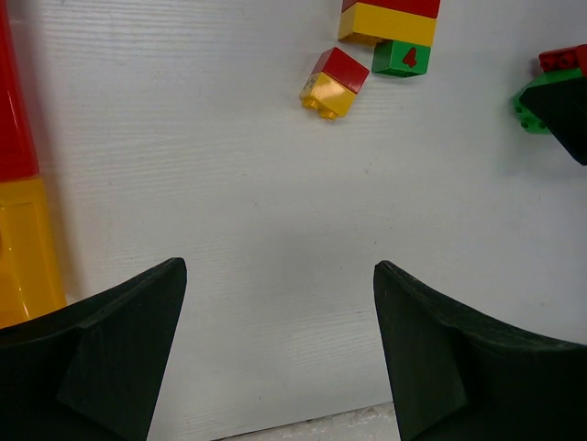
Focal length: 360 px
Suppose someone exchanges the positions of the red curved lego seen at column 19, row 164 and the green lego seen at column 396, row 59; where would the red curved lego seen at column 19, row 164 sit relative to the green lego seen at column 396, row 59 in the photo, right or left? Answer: Right
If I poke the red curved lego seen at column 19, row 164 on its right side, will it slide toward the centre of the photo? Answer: No
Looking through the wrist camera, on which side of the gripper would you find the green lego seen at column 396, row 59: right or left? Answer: Right
